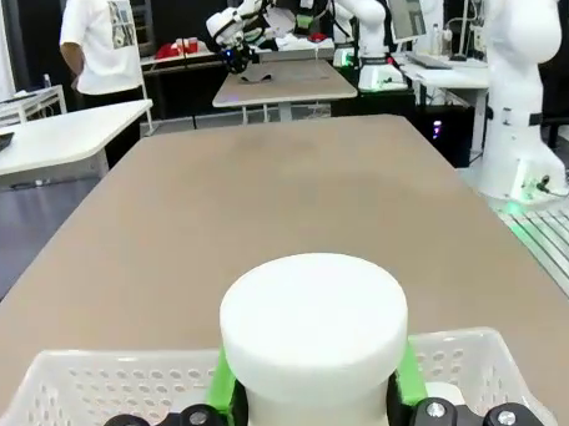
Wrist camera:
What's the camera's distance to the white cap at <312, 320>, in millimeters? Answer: It's roughly 109 millimeters from the lens.
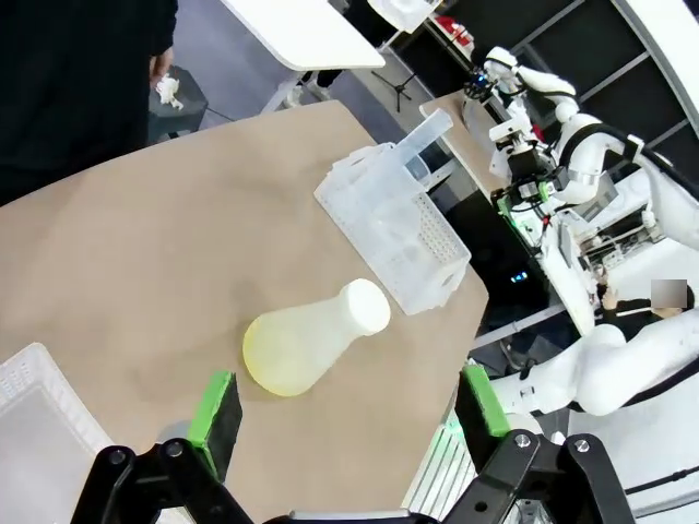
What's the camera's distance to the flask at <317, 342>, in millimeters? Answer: It's roughly 368 millimeters from the lens.
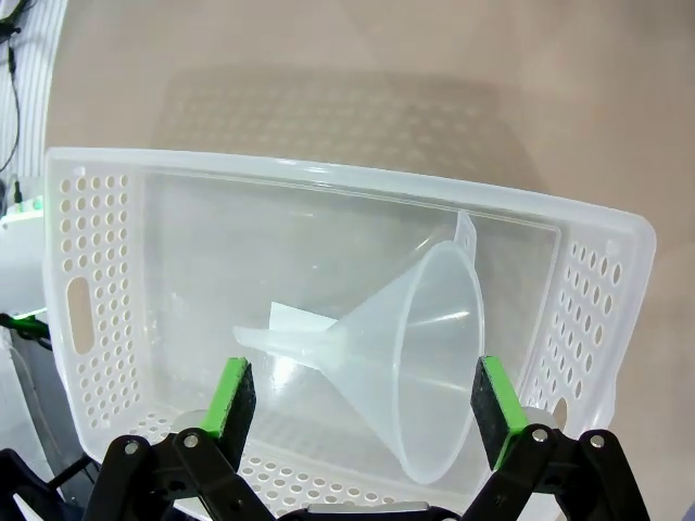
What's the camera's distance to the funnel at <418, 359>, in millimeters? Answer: It's roughly 219 millimeters from the lens.
